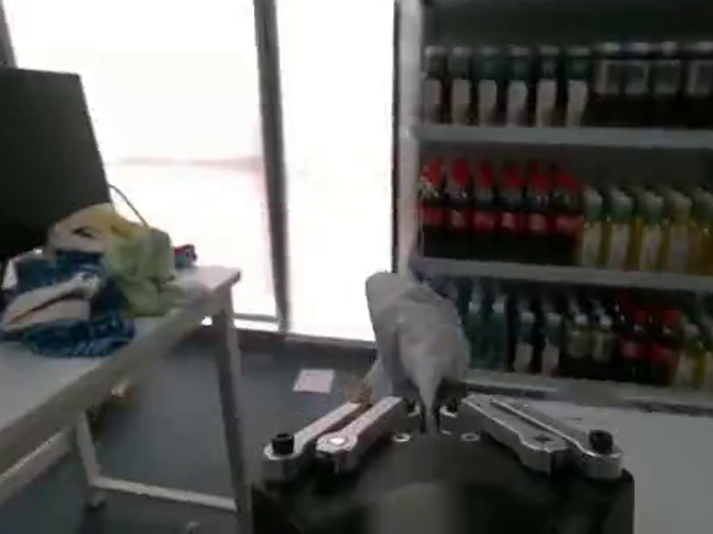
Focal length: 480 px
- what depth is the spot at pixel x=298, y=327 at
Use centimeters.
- 224.7 cm
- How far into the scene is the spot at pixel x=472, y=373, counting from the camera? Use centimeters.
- 135.9 cm
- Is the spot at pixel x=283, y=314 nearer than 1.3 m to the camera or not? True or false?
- False
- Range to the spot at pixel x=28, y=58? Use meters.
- 2.197 m
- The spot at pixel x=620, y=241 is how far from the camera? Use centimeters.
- 119.5 cm
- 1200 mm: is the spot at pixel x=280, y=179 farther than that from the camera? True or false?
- True
